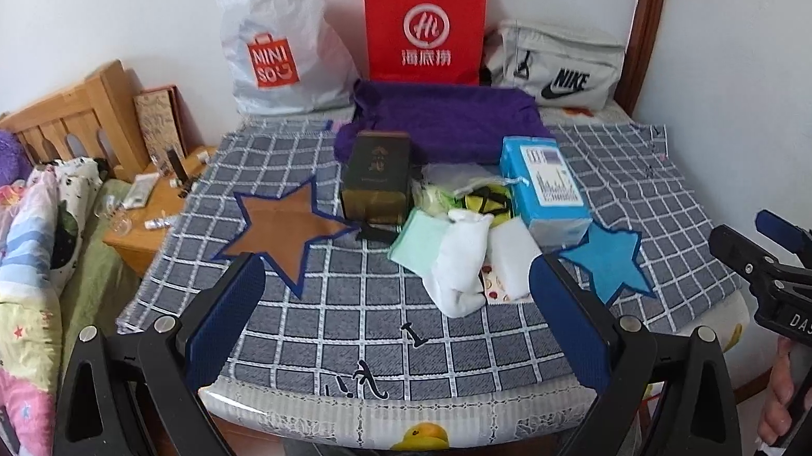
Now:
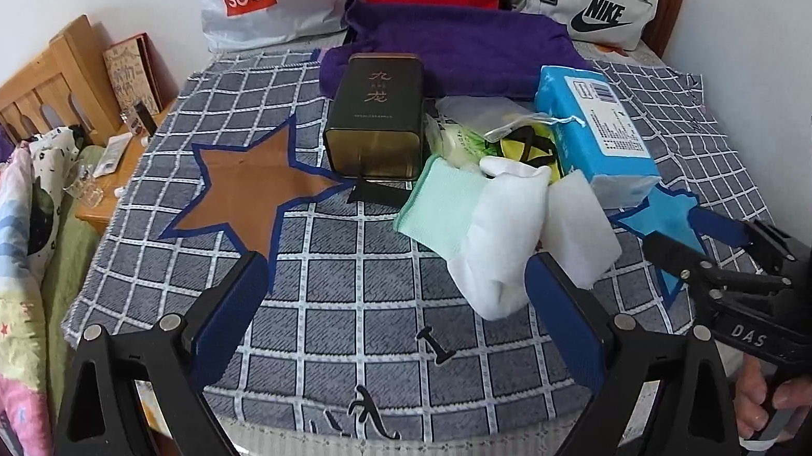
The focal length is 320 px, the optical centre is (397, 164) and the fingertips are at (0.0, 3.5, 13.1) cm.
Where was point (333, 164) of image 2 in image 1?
[345, 213]
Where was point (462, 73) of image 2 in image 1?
[443, 145]
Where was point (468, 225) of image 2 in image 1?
[437, 254]
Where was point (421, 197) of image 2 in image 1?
[406, 237]
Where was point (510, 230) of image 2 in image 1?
[463, 257]
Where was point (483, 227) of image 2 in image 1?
[446, 255]
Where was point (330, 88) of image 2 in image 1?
[342, 157]
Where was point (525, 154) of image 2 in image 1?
[482, 206]
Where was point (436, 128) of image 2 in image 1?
[419, 189]
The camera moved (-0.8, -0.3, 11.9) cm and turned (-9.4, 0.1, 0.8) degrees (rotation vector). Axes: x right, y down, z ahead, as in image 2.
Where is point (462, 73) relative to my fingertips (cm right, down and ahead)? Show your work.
In image 1: (443, 145)
Lens distortion: too large to triangulate
Depth ~ 34.2 cm
Right of the camera ~ 7.2 cm
Down from the camera ~ -10.2 cm
From the fingertips = (right, down, depth) - fingertips = (7.2, -10.2, 34.2) - (0.0, 3.5, 13.1) = (7.2, -13.7, 21.1) cm
Is that point where the fingertips would close? no
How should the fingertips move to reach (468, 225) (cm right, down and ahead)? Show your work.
In image 1: (437, 254)
Lens distortion: small
With the camera's turn undone = (437, 254) rotated by (9.4, -0.1, -0.8) degrees = (436, 199)
Shift in x = 436 - 468 = -32 px
Pixels from centre = 436 - 397 = 39 px
Depth = (focal length * move right - pixels from centre * move ahead) / shift = (320 * (-0.8) - 39 * 11.9) / (-32) = (-256 - 464.1) / (-32) = -720.1 / (-32) = 22.5 cm
Right of the camera ~ 5.2 cm
Down from the camera ~ 4.4 cm
From the fingertips = (right, down, depth) - fingertips = (5.2, 4.4, 22.5) - (0.0, 3.5, 13.1) = (5.2, 0.9, 9.4) cm
Is that point where the fingertips would close? no
